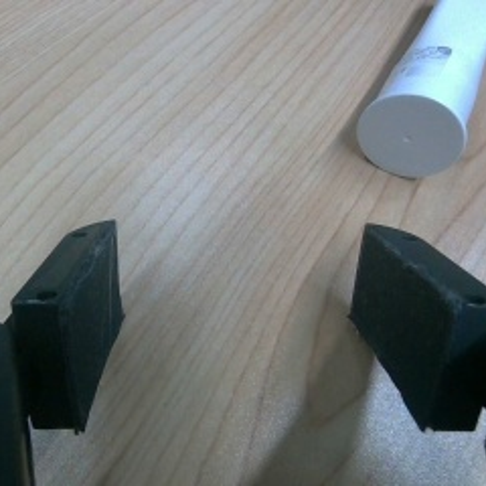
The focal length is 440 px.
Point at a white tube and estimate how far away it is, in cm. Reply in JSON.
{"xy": [412, 126], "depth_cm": 11.3}
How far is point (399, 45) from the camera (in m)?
0.16
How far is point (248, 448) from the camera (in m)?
0.09
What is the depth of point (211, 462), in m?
0.09
